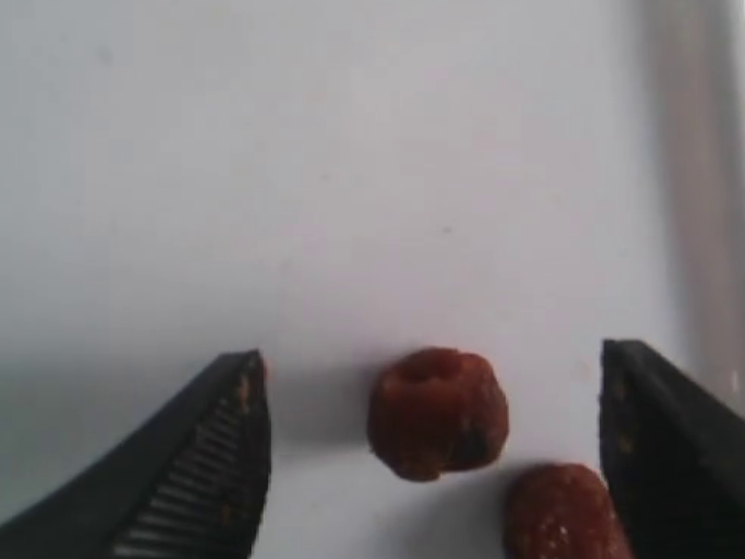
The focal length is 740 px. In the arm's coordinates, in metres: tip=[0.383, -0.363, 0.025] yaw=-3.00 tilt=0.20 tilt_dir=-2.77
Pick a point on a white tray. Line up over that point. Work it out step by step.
White tray: at (335, 121)
Spot straight below the gripper: (396, 306)
Gap right in the image ≈ -0.012 m
Gap up in the image ≈ 0.038 m
Image right, in the arm's axes = (cos(yaw), sin(yaw)) = (cos(-3.00), sin(-3.00)) = (-0.990, -0.141)
Image up, in the arm's axes = (-sin(yaw), cos(yaw)) = (0.141, -0.990)
Move = gap right × image right + gap up × image up = -0.012 × (-0.990, -0.141) + 0.038 × (0.141, -0.990) = (0.017, -0.036) m
New position = tip + move = (0.383, -0.363) + (0.017, -0.036) = (0.400, -0.399) m
Length of the move = √(0.017² + (-0.036)²) = 0.040 m
Lined up before moving (within 0.02 m)? 0.040 ≥ 0.02, so no
